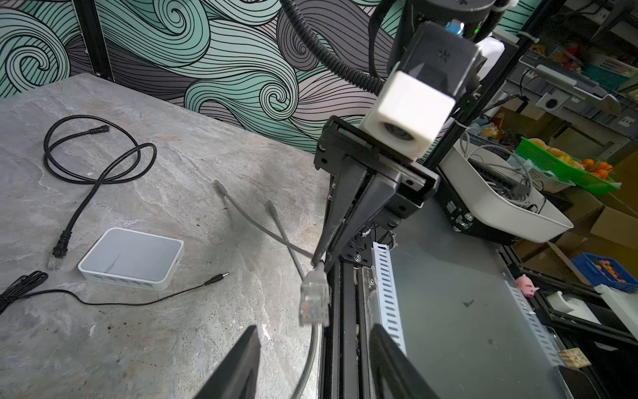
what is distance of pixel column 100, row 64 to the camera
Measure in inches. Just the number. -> 25.0
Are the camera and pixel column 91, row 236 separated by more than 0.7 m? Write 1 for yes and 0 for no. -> 0
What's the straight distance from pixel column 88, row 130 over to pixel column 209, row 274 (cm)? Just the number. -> 40.7
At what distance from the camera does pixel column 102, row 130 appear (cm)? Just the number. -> 47.3
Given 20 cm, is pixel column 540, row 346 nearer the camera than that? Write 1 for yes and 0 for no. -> 0
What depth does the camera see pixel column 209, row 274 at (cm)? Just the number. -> 35.1
